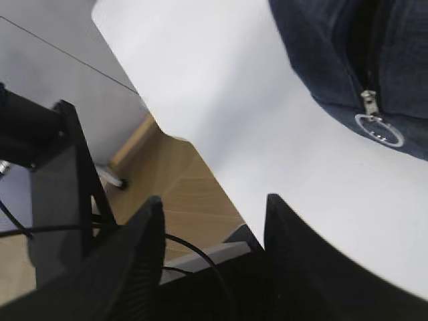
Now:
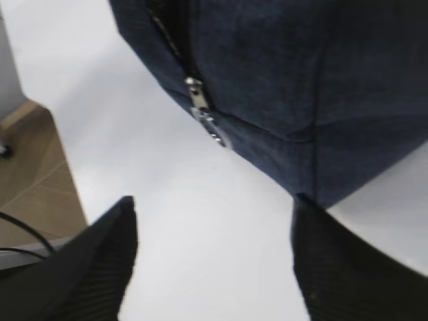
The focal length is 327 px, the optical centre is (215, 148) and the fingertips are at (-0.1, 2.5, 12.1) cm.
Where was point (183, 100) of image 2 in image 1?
[346, 110]
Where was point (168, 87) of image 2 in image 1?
[331, 101]
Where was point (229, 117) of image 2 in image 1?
[397, 116]
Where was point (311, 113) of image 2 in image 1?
out of view
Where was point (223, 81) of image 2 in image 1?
[408, 89]
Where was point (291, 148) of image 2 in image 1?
out of view
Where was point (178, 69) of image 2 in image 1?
[353, 85]
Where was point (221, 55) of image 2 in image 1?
[416, 69]
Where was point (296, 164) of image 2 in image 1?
out of view
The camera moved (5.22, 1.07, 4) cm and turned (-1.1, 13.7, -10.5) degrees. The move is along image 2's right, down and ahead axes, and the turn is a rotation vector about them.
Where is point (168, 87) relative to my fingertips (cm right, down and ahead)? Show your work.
Match in image 1: (331, 101)
Lens distortion: small
With the camera's turn undone = (331, 101) rotated by (1.1, -13.7, 10.5) degrees = (256, 111)
Shift in x = 256 - 168 = 88 px
Pixels from centre = 256 - 215 = 41 px
Depth = (focal length * move right - pixels from centre * move ahead) / shift = (327 * 5.22 - 41 * 4) / 88 = (1706.94 - 164) / 88 = 1542.94 / 88 = 17.5 cm
Right of the camera = (x - centre x) * depth / focal length = (168 - 215) * 17.5 / 327 = -2.5 cm
Down from the camera = (y - centre y) * depth / focal length = (87 - 148) * 17.5 / 327 = -3.3 cm
Offset = (right, down, depth) - fingertips = (-2.5, -3.3, 17.5) - (-0.1, 2.5, 12.1) = (-2.4, -5.8, 5.4) cm
Would the fingertips close on that exact spot? no
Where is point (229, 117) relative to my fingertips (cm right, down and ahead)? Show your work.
Match in image 1: (397, 116)
Lens distortion: small
With the camera's turn undone = (397, 116) rotated by (1.1, -13.7, 10.5) degrees = (309, 137)
Shift in x = 309 - 229 = 80 px
Pixels from centre = 309 - 215 = 94 px
Depth = (focal length * move right - pixels from centre * move ahead) / shift = (327 * 5.22 - 94 * 4) / 80 = (1706.94 - 376) / 80 = 1330.94 / 80 = 16.6 cm
Right of the camera = (x - centre x) * depth / focal length = (229 - 215) * 16.6 / 327 = 0.7 cm
Down from the camera = (y - centre y) * depth / focal length = (117 - 148) * 16.6 / 327 = -1.6 cm
Offset = (right, down, depth) - fingertips = (0.7, -1.6, 16.6) - (-0.1, 2.5, 12.1) = (0.8, -4.1, 4.5) cm
Would the fingertips close on that exact spot? no
